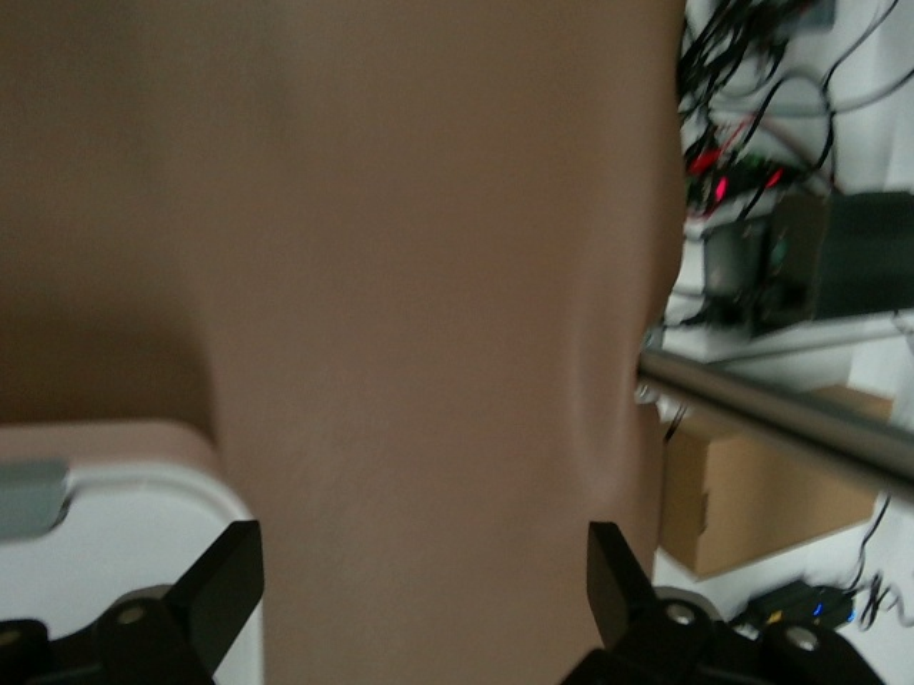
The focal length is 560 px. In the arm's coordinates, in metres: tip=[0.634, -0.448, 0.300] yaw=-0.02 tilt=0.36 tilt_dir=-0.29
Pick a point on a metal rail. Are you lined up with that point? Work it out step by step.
Metal rail: at (799, 421)
Where the gripper would land: (319, 364)
Error right in the image ≈ 0.317 m
Error up in the image ≈ -0.039 m
Image right, in the arm's axes = (cos(yaw), sin(yaw)) = (cos(-0.02), sin(-0.02)) = (1.000, -0.020)
Image up, in the arm's axes = (-sin(yaw), cos(yaw)) = (0.020, 1.000)
Move = error right · image right + error up · image up = 0.317 · (1.000, -0.020) + (-0.039) · (0.020, 1.000) = (0.316, -0.045) m
Goal = tip + move = (0.634, -0.448) + (0.316, -0.045) = (0.950, -0.493) m
Length of the move = √(0.316² + (-0.045)²) = 0.319 m
Lined up (within 0.02 m)? 0.319 ≥ 0.02, so no
